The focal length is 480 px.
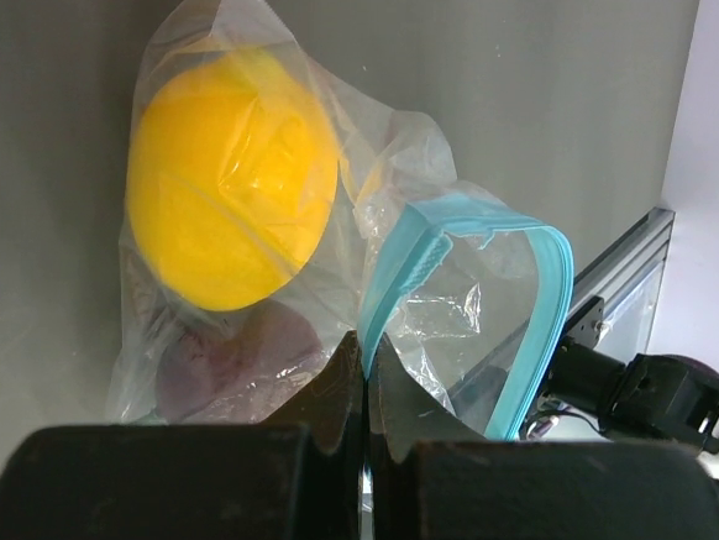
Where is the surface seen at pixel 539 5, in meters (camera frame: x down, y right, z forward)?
(-0.170, 0.115, 0.309)

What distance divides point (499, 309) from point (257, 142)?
306mm

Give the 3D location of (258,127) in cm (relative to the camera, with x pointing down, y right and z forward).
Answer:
(-4.3, -3.1, 14.8)

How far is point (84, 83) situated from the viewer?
16.0 centimetres

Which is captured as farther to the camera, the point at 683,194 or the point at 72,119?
the point at 683,194

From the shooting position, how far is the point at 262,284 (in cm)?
17.2

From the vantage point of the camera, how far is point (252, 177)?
0.498 ft

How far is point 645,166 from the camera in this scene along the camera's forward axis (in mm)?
525

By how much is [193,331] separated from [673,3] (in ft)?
1.675

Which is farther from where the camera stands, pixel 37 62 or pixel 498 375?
pixel 498 375

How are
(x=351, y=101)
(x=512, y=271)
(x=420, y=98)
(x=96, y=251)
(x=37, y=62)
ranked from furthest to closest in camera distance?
(x=512, y=271) → (x=420, y=98) → (x=351, y=101) → (x=96, y=251) → (x=37, y=62)

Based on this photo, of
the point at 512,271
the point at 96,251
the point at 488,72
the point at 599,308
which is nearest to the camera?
the point at 96,251

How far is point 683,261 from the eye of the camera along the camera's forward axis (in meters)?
0.669

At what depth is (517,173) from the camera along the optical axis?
0.355m

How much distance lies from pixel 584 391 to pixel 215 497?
1.609 feet

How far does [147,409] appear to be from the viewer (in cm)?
21.0

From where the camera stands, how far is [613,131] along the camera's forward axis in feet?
1.448

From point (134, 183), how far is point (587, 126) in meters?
0.377

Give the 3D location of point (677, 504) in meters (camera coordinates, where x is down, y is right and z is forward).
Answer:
(0.015, 0.021, 0.030)

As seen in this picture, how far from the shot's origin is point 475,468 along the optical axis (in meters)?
0.032

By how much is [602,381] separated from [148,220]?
435mm

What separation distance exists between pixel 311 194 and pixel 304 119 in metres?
0.025
